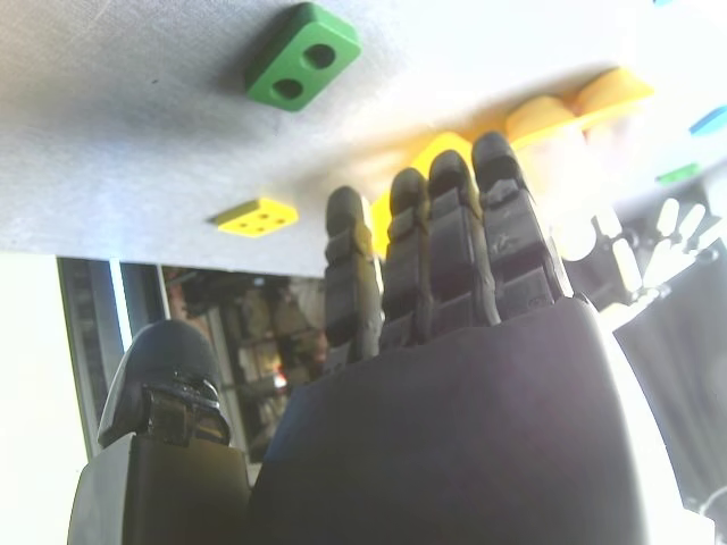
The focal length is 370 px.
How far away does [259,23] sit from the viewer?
0.390ft

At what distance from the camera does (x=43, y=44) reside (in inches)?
4.10

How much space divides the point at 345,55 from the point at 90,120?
0.327 ft

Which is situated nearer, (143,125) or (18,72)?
(18,72)

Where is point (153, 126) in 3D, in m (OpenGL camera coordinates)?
(-0.096, 0.067, -0.151)

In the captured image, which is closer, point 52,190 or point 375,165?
point 52,190

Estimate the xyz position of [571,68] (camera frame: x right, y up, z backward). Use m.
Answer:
(0.095, 0.114, -0.192)

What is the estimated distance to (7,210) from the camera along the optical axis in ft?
0.578

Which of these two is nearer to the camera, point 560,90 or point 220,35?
point 220,35

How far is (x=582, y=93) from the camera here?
0.695 feet

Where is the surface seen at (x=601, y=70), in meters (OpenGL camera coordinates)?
(0.116, 0.119, -0.201)

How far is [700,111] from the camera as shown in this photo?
295mm

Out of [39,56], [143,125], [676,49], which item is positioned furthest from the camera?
[676,49]

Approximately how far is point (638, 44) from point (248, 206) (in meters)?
0.237

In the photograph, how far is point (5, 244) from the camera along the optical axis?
20.5 cm

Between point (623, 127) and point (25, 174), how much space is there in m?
0.286

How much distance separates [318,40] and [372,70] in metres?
0.038

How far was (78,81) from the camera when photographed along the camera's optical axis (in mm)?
120

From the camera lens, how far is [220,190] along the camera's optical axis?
8.52 inches

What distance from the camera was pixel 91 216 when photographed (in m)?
0.204

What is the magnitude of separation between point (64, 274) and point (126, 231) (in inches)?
8.73

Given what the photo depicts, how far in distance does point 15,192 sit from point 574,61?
274 mm

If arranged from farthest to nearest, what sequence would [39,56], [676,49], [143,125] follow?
[676,49]
[143,125]
[39,56]
